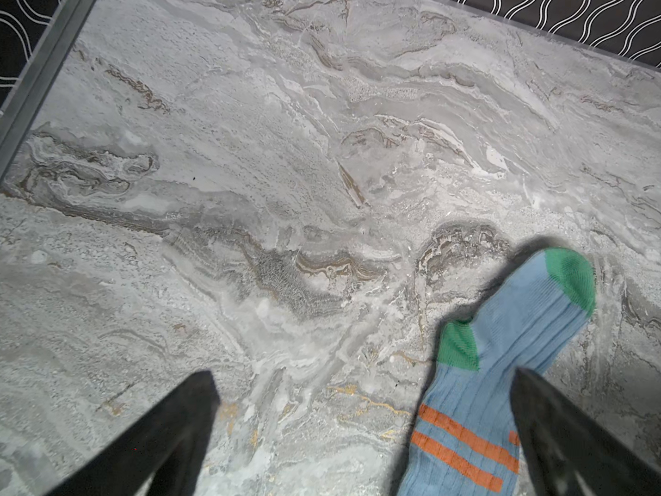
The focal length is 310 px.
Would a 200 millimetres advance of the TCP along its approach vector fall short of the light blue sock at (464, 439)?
Nope
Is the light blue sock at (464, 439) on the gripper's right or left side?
Confirmed: right.
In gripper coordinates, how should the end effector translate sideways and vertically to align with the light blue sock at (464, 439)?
Move the gripper 87 millimetres to the right and 198 millimetres down.
